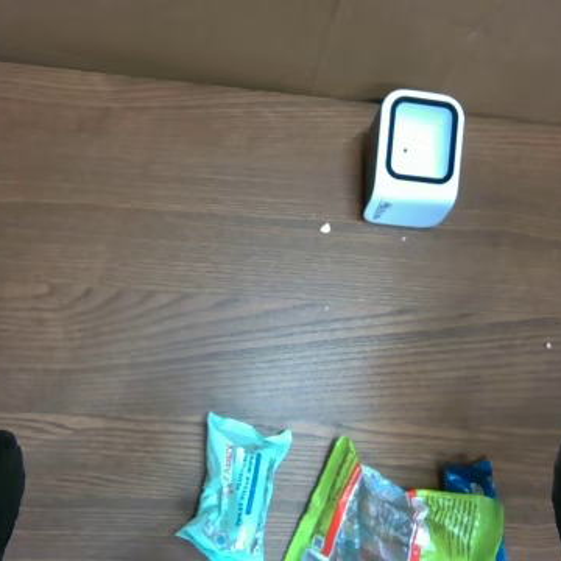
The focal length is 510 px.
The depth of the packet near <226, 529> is 0.419 metres.
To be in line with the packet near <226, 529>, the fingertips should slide 0.046 metres to the left.
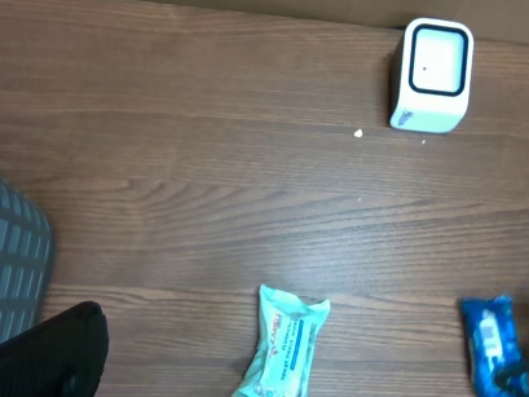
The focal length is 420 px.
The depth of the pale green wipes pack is 0.418 metres.
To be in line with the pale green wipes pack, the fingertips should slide 0.048 metres to the left.
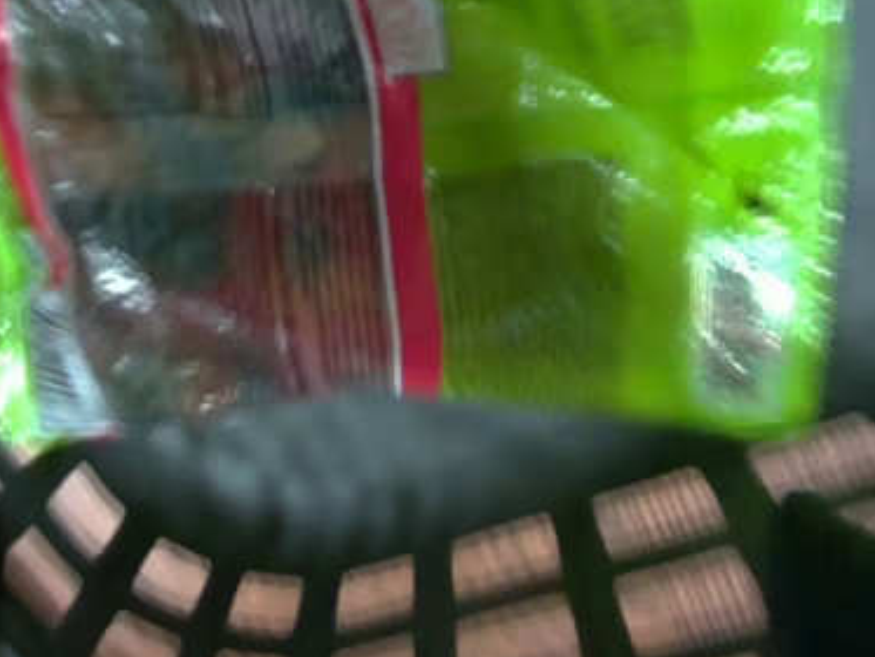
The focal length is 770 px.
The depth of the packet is 0.147 metres.
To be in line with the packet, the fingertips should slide 0.008 metres to the right.
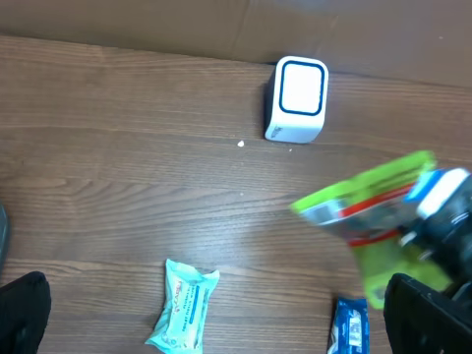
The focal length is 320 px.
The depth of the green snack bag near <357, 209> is 0.328 metres.
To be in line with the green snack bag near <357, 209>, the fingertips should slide 0.148 metres to the right.
